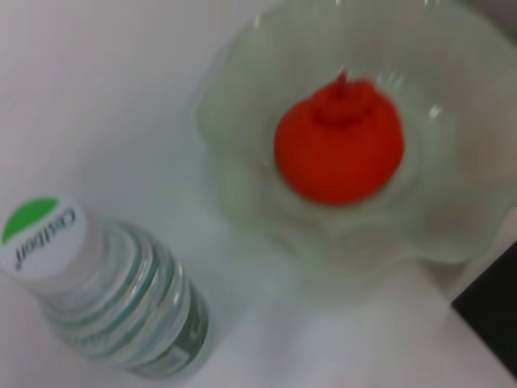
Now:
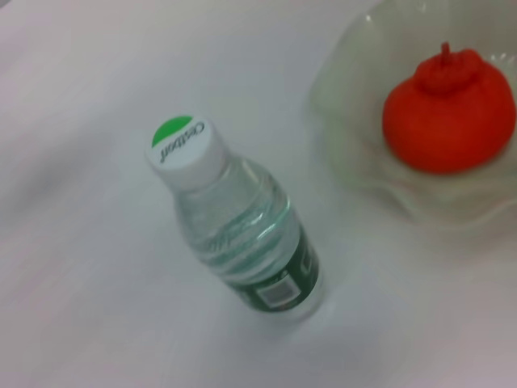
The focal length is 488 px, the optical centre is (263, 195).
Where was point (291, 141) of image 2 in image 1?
[171, 157]
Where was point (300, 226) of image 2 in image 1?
[192, 290]
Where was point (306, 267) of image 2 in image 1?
[196, 331]
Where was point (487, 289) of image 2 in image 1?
[377, 328]
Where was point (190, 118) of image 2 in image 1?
[54, 202]
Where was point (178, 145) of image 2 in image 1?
[39, 244]
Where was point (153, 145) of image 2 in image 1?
[4, 241]
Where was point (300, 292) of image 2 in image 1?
[188, 356]
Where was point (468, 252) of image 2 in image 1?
[358, 288]
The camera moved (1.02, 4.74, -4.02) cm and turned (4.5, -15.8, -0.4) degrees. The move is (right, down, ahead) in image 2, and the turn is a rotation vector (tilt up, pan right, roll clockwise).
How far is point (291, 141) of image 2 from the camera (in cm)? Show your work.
Match in image 1: (171, 157)
Lens distortion: small
Without the rotation = (171, 157) rotated by (-4.5, 15.8, 0.4) degrees = (307, 196)
Disparity in y = 196 - 141 = 55 px
Pixels from centre = 196 - 195 = 1 px
Depth = (focal length × move down - pixels from centre × move ahead) / disparity = (488 × 4.74 - 1 × (-4.02)) / 55 = (2313.12 - (-4.02)) / 55 = 2317.14 / 55 = 42.1 cm
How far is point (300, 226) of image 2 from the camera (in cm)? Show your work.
Match in image 1: (192, 290)
Lens distortion: small
Without the rotation = (192, 290) rotated by (-4.5, 15.8, 0.4) degrees = (327, 330)
Disparity in y = 330 - 226 = 104 px
Pixels from centre = 330 - 195 = 135 px
Depth = (focal length × move down - pixels from centre × move ahead) / disparity = (488 × 4.74 - 135 × (-4.02)) / 104 = (2313.12 - (-542.7)) / 104 = 2855.82 / 104 = 27.5 cm
